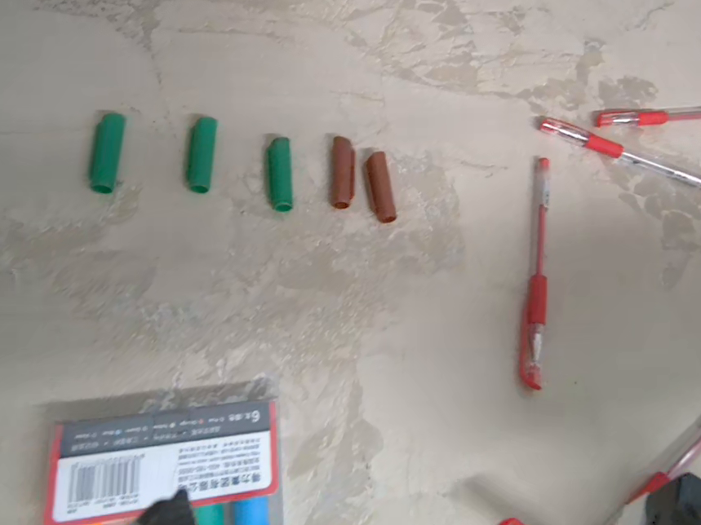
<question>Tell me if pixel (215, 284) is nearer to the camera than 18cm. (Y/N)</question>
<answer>N</answer>
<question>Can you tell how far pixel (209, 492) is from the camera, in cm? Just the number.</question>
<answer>25.8</answer>
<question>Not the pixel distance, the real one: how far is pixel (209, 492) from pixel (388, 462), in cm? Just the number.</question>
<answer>8.6</answer>
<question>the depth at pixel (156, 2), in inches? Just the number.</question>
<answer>14.4</answer>
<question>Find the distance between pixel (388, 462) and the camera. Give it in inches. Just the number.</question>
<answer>11.4</answer>
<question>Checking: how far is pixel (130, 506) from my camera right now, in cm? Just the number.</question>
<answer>25.3</answer>
